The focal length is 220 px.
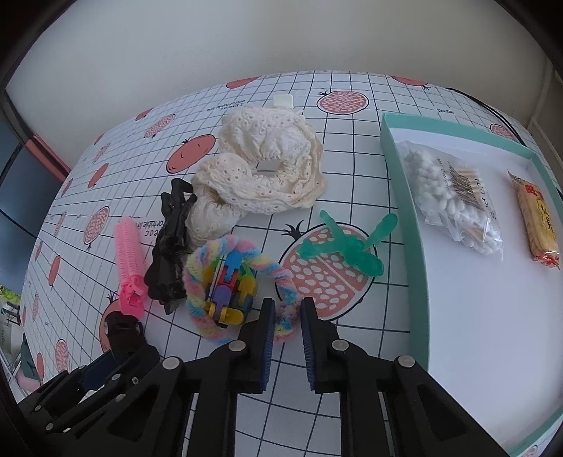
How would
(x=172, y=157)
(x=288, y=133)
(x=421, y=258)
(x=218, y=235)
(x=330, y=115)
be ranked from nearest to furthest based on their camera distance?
(x=421, y=258) < (x=288, y=133) < (x=218, y=235) < (x=330, y=115) < (x=172, y=157)

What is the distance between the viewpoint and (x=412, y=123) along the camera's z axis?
14.8 cm

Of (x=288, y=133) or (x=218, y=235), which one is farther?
(x=218, y=235)

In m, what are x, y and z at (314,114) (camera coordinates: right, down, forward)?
(0.035, -0.153, 0.213)

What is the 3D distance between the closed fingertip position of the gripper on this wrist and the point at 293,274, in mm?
22

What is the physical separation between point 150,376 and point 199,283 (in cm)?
5.9

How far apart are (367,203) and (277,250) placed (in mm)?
75

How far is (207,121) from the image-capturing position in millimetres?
260

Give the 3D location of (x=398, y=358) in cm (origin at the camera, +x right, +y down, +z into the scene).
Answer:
(4.3, 4.3, 6.6)

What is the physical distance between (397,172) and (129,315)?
0.233 metres

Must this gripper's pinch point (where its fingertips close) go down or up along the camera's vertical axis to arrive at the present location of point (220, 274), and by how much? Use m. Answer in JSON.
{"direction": "up", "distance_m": 0.022}

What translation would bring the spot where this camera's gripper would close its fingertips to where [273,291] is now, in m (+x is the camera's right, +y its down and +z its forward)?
(-0.008, -0.008, 0.009)

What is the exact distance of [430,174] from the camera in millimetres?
111

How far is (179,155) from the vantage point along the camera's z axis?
9.31 inches

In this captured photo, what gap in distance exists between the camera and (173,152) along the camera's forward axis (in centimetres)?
24.5

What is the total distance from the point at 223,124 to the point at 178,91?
49.1 centimetres

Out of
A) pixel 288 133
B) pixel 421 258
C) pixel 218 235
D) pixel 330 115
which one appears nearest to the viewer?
pixel 421 258

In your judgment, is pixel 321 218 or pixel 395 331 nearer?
pixel 395 331

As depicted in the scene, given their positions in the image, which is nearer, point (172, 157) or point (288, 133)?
point (288, 133)

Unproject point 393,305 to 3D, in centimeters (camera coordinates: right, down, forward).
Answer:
(6.7, 3.6, 11.8)

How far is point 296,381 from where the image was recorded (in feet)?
0.363

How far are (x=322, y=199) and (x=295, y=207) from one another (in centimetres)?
2.8

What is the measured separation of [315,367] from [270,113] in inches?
5.46

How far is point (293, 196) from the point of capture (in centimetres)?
14.8

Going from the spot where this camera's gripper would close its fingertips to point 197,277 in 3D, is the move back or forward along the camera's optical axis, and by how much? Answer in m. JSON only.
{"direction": "back", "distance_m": 0.021}

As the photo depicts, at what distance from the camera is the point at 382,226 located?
0.128 meters

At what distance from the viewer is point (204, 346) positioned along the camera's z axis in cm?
13.1
